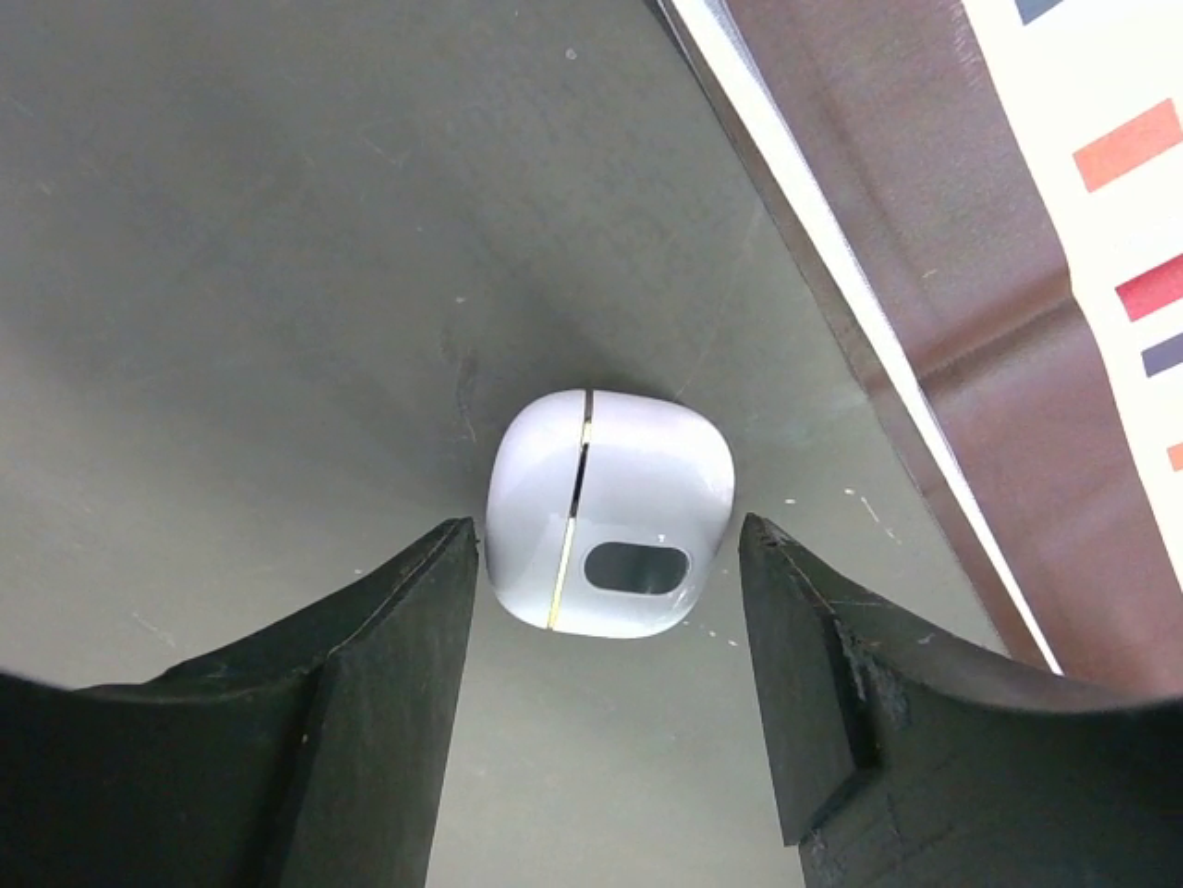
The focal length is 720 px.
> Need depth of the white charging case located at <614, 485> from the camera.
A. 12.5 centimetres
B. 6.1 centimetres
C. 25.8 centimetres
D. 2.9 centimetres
A.
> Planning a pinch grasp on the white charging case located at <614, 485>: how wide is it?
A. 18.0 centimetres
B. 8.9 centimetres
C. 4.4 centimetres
C.
